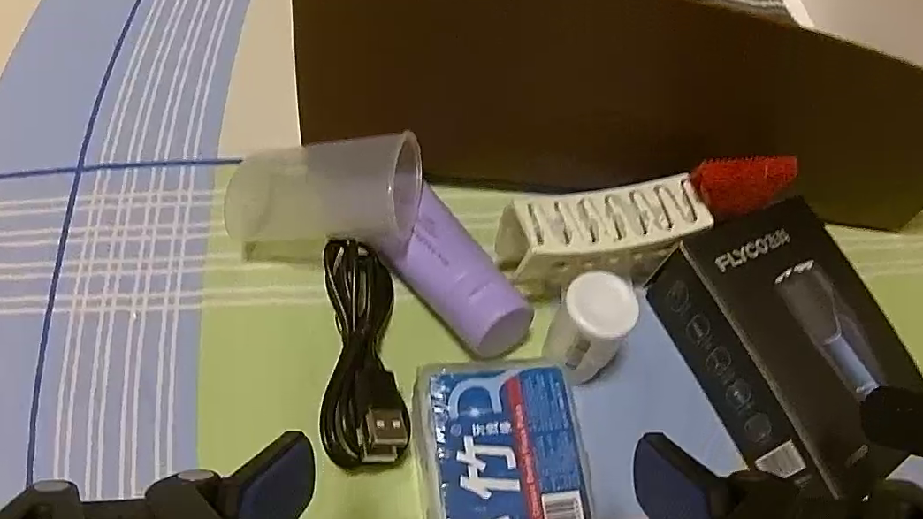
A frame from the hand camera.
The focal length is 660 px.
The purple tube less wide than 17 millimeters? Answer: no
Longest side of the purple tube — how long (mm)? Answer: 56 millimeters.
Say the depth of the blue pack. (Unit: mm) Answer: 199 millimeters.
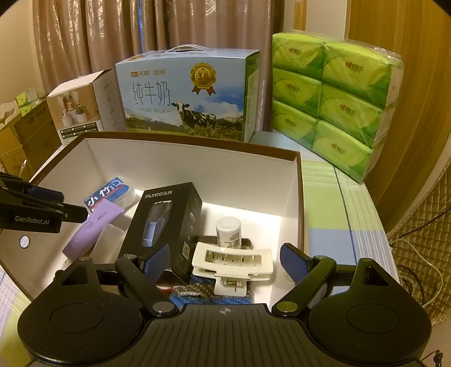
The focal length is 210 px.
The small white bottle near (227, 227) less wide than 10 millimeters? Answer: no
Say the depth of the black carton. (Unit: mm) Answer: 232 millimeters.
